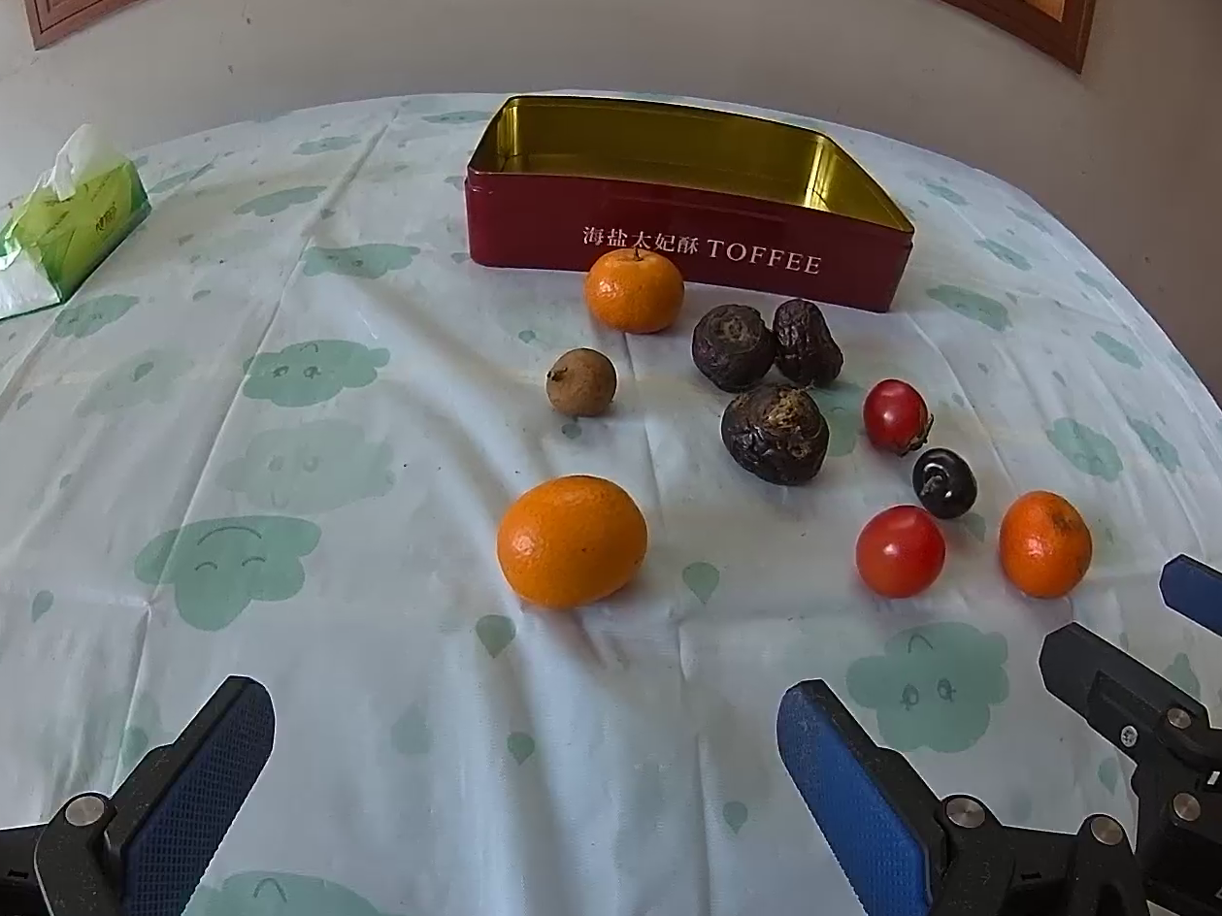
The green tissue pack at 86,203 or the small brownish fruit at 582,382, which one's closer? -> the small brownish fruit
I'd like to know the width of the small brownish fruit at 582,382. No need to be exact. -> 25 millimetres
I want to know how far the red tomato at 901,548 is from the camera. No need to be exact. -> 154 millimetres
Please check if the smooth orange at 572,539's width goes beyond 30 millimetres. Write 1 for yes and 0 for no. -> 1
